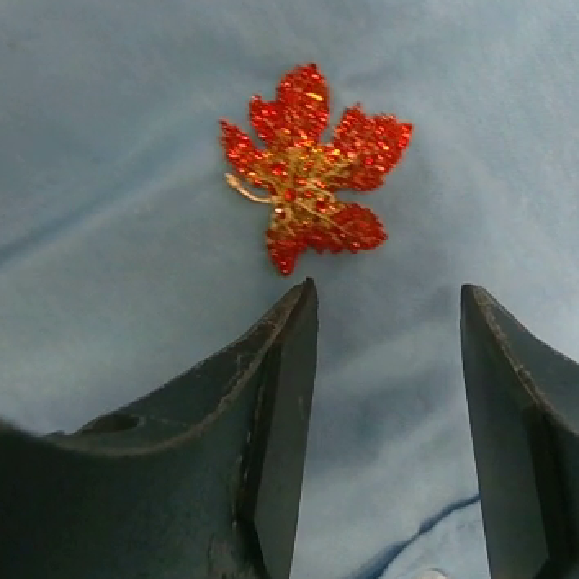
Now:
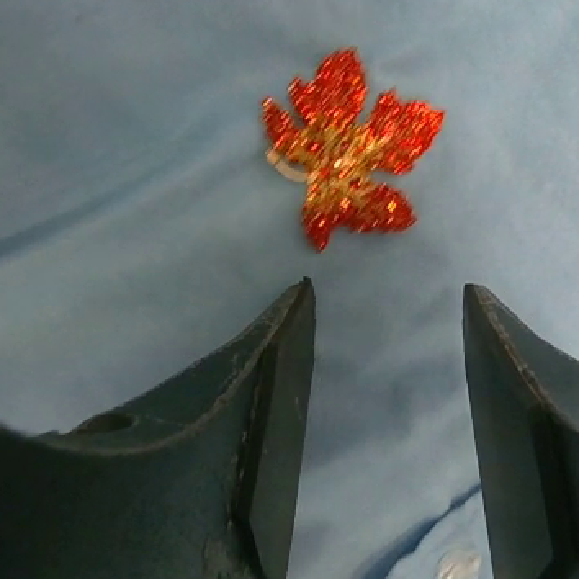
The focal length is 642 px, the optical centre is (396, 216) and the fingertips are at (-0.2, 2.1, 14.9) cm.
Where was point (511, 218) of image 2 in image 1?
[486, 233]
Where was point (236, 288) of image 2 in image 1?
[198, 314]
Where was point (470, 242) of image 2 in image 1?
[443, 260]
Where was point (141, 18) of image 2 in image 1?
[83, 40]
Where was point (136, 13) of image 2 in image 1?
[78, 35]
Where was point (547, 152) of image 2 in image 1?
[522, 165]
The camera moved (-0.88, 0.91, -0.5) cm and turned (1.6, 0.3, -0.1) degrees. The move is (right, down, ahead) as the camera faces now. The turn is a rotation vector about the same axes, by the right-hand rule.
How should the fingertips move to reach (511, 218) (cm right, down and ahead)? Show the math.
Same point in image 1: (486, 233)
Lens distortion: small
With the camera's turn undone = (486, 233) rotated by (-1.6, -0.3, 0.1) degrees = (483, 251)
Parallax in y = 251 - 218 = 33 px
Pixels from centre = 251 - 216 = 35 px
Depth = (focal length × move down - pixels from centre × move ahead) / parallax = (642 × 0.91 - 35 × (-0.5)) / 33 = (584.22 - (-17.5)) / 33 = 601.72 / 33 = 18.2 cm
Right of the camera = (x - centre x) × depth / focal length = (511 - 396) × 18.2 / 642 = 3.3 cm
Down from the camera = (y - centre y) × depth / focal length = (218 - 216) × 18.2 / 642 = 0.1 cm
Offset = (right, down, depth) - fingertips = (3.3, 0.1, 18.2) - (-0.2, 2.1, 14.9) = (3.5, -2.0, 3.3) cm
Between the fingers? no
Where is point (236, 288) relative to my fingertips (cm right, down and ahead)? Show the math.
Same point in image 1: (198, 314)
Lens distortion: small
With the camera's turn undone = (198, 314) rotated by (-1.6, -0.3, 0.1) degrees = (193, 332)
Parallax in y = 332 - 288 = 44 px
Pixels from centre = 332 - 216 = 116 px
Depth = (focal length × move down - pixels from centre × move ahead) / parallax = (642 × 0.91 - 116 × (-0.5)) / 44 = (584.22 - (-58)) / 44 = 642.22 / 44 = 14.6 cm
Right of the camera = (x - centre x) × depth / focal length = (236 - 396) × 14.6 / 642 = -3.6 cm
Down from the camera = (y - centre y) × depth / focal length = (288 - 216) × 14.6 / 642 = 1.6 cm
Offset = (right, down, depth) - fingertips = (-3.6, 1.6, 14.6) - (-0.2, 2.1, 14.9) = (-3.4, -0.5, -0.3) cm
Between the fingers? maybe
